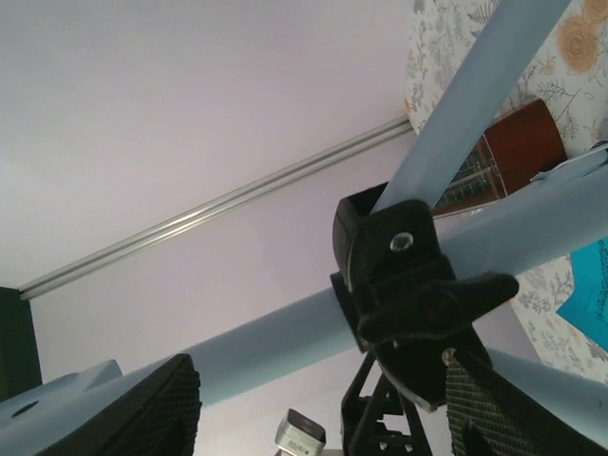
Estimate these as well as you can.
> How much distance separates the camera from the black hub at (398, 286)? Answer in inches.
4.1
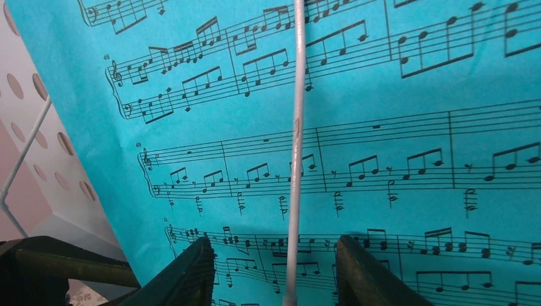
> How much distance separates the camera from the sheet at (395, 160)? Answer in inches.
2.9
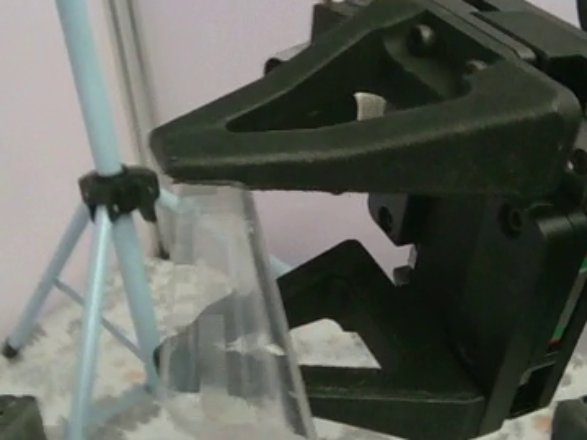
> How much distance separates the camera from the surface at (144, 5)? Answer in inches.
32.4
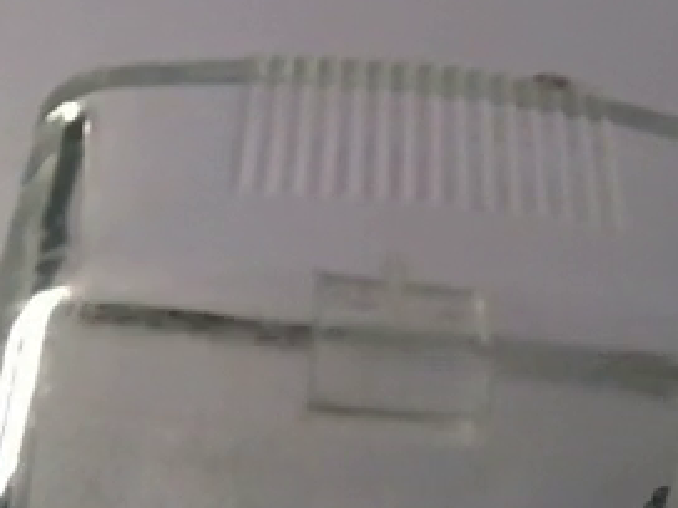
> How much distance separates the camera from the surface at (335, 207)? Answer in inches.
2.6
